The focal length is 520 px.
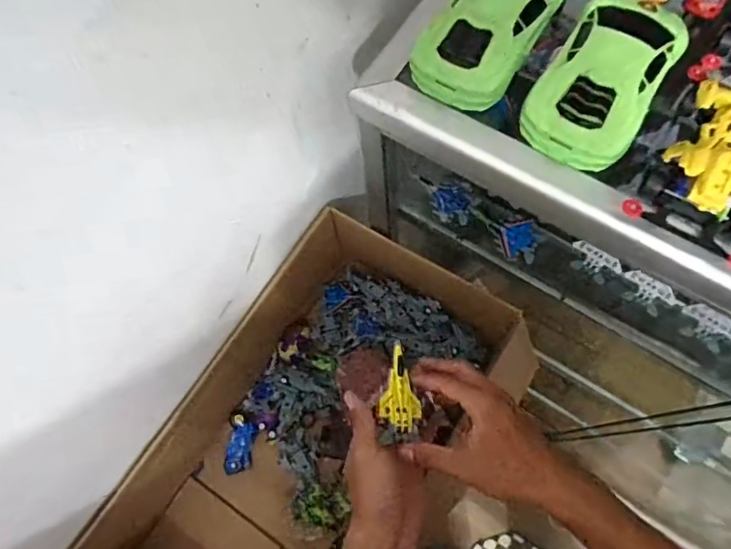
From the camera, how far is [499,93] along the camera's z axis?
0.396 metres

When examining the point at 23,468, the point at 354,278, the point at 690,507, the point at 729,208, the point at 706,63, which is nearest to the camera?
the point at 729,208

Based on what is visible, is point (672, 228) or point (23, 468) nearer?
point (672, 228)

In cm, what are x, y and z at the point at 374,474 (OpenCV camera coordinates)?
(0.7, 15.7, 41.8)

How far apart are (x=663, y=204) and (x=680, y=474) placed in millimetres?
988

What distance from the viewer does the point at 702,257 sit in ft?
1.157

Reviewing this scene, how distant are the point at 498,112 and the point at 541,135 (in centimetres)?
5.0

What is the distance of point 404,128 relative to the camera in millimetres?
422

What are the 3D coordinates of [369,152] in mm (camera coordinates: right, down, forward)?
(4, -114, 486)

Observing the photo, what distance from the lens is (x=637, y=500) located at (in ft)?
3.946

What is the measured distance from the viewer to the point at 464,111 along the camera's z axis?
1.344 ft

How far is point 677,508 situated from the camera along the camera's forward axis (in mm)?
1128

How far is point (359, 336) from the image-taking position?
75.0 cm

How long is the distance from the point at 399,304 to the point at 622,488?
0.849m

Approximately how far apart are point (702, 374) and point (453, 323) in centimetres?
29.8

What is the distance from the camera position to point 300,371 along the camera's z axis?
0.731 m

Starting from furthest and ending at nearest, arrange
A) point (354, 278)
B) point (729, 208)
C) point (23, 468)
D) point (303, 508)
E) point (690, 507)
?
1. point (690, 507)
2. point (354, 278)
3. point (303, 508)
4. point (23, 468)
5. point (729, 208)

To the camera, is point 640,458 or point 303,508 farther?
point 640,458

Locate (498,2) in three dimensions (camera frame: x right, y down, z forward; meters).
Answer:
(0.102, -0.209, 0.395)

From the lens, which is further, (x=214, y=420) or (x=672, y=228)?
(x=214, y=420)

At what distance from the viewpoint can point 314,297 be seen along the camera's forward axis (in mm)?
814

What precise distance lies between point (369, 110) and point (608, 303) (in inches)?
14.45

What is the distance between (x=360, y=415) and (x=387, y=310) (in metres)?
0.300
